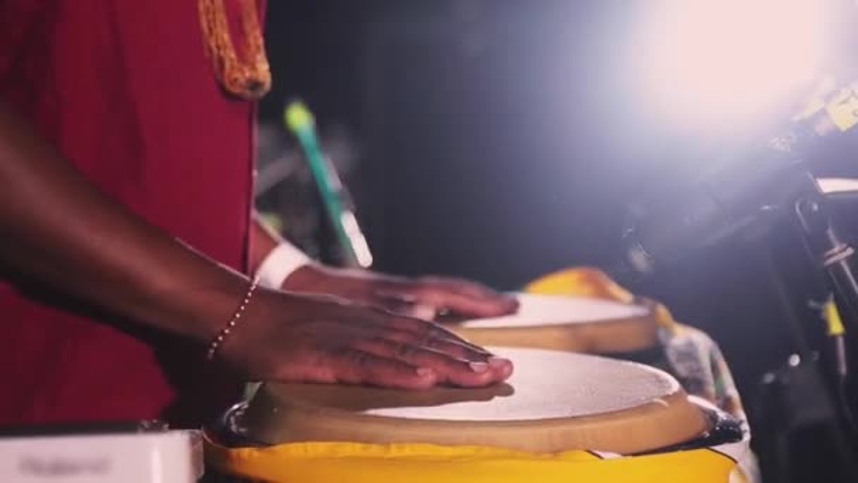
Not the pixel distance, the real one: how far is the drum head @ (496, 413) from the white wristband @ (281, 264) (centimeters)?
50.8
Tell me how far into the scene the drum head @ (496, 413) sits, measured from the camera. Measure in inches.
37.1
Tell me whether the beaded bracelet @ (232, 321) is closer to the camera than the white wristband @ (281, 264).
yes
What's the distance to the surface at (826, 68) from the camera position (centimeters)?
99.6
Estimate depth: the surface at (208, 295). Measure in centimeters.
100.5
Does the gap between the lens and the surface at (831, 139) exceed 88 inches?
no
